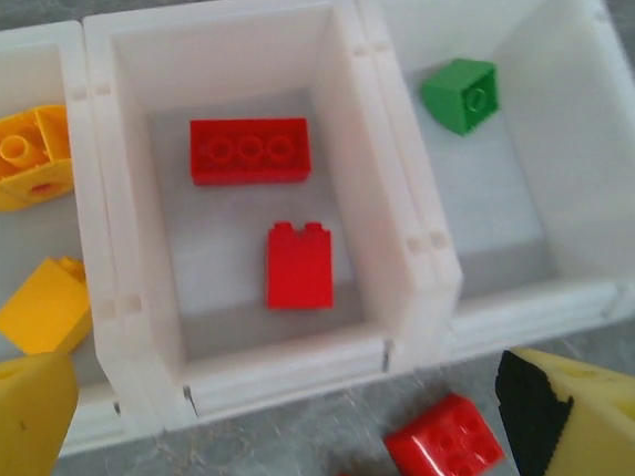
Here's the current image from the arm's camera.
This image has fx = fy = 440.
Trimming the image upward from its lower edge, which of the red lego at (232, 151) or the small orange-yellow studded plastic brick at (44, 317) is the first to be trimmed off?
the small orange-yellow studded plastic brick
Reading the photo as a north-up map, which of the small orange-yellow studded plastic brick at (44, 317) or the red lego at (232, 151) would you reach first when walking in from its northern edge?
the red lego
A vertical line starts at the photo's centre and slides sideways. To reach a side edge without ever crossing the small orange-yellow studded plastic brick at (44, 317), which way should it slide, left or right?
right
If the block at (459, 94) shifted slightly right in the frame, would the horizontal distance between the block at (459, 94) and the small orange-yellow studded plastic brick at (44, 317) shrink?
no
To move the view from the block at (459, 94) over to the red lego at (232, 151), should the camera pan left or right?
left
